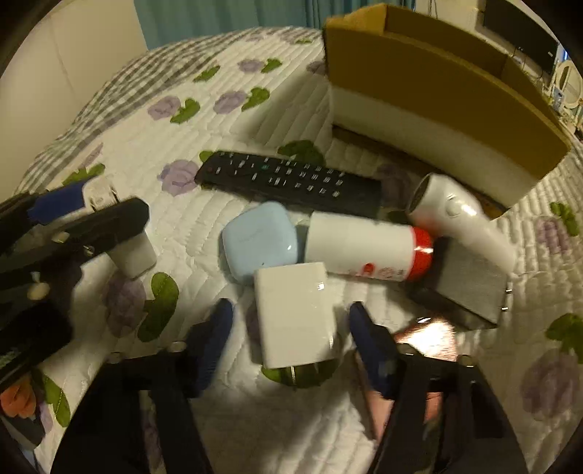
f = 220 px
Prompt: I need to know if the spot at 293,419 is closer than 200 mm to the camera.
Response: yes

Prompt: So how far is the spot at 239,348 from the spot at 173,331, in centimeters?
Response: Roughly 4.7 cm.

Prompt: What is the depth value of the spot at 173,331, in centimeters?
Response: The depth is 12.5 cm.

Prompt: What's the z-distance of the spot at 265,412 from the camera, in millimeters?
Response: Estimated at 101 mm.

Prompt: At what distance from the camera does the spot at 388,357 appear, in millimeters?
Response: About 69 mm.

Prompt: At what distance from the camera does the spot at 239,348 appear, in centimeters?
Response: Around 11.9 cm.

